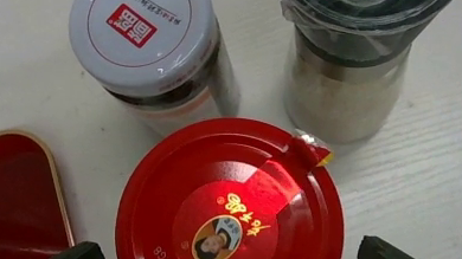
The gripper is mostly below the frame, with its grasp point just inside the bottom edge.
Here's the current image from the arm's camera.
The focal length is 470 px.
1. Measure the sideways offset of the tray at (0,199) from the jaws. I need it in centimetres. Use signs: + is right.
-14.4
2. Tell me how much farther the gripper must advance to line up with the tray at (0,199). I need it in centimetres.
9.8
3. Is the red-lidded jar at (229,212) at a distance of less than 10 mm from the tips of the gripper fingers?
no
